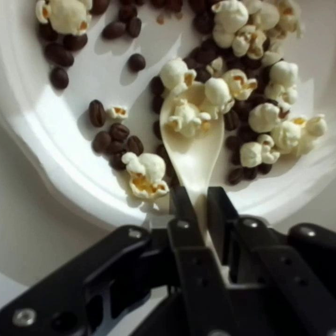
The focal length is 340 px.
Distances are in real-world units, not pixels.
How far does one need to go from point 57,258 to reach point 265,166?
129 mm

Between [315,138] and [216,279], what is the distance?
0.14 m

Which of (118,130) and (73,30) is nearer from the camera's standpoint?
(73,30)

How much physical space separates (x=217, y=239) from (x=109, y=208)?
53 mm

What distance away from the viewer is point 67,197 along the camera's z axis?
0.522ft

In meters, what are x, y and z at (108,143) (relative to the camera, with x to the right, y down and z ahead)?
(-0.030, -0.012, 0.168)

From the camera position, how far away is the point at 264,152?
0.653ft

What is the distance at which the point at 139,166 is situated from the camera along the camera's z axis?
170 millimetres

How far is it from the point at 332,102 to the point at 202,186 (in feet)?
0.32

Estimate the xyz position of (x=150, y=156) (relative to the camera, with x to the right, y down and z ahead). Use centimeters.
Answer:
(-0.9, -0.6, 17.2)

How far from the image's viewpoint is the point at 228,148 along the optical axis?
0.654 ft

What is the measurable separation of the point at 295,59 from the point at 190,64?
66mm

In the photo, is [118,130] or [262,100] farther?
[262,100]

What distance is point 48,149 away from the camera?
0.15 meters

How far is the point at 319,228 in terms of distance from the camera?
4.99 inches

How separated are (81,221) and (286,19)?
0.15 m

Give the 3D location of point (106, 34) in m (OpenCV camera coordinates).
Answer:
(-0.029, -0.063, 0.159)

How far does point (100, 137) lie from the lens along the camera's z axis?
166 mm

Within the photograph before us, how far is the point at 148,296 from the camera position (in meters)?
0.12

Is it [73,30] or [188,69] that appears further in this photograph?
[188,69]

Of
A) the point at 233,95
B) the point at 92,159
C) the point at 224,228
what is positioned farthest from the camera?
the point at 233,95

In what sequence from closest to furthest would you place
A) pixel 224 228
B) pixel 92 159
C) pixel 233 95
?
pixel 224 228, pixel 92 159, pixel 233 95

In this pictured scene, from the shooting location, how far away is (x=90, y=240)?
0.602 ft
